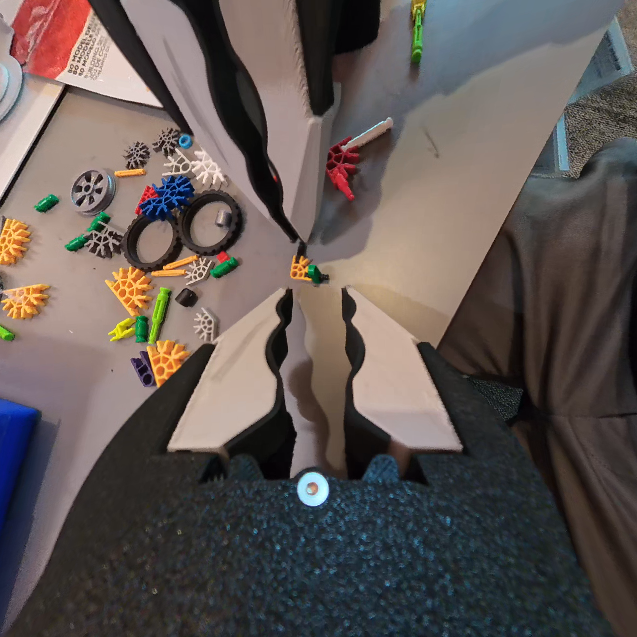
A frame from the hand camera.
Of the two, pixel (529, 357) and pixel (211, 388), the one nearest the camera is pixel (211, 388).
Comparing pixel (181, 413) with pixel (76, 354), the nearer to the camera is pixel (181, 413).
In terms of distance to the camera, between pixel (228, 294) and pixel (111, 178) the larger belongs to pixel (111, 178).
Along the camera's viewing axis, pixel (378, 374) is 8 cm out.
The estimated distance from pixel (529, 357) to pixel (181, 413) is 27 cm.
